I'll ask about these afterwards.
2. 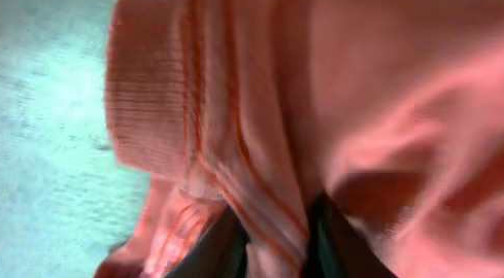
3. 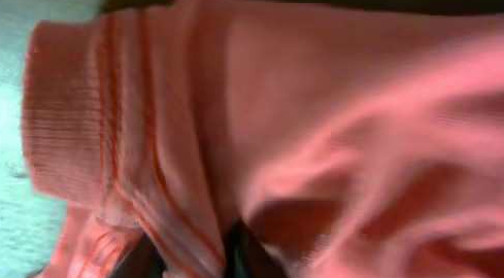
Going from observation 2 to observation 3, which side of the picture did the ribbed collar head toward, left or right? Left
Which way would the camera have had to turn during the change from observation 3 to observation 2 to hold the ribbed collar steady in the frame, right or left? Right
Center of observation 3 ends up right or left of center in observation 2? Right
